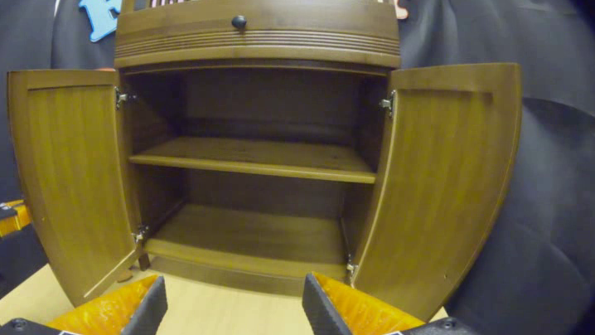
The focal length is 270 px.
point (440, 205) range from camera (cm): 29.3
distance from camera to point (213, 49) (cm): 41.4
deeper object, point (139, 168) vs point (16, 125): point (139, 168)
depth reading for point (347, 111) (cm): 82.2
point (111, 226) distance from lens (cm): 44.9
